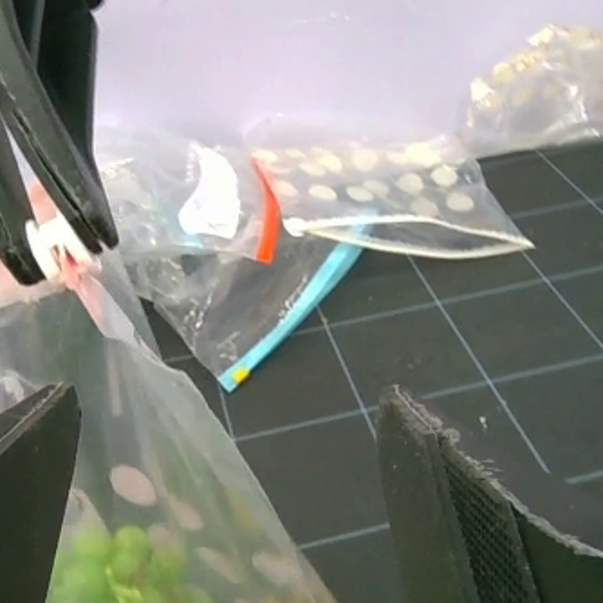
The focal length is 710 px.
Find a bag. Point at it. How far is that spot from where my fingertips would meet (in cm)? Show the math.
Where the fingertips would meet: pixel (224, 408), depth ≈ 14.9 cm
Bag: pixel (392, 192), depth ≈ 77.5 cm
Forward = object depth - fingertip depth = 77.5 - 14.9 = 62.6 cm
Right of the fingertips ≈ 17.3 cm
Down from the fingertips ≈ -16.1 cm
Straight-line distance = √(forward² + right² + down²) = √(62.6² + 17.3² + (-16.1)²) = 66.9 cm
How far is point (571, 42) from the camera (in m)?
0.726
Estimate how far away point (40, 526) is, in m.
0.120
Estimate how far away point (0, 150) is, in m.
0.132
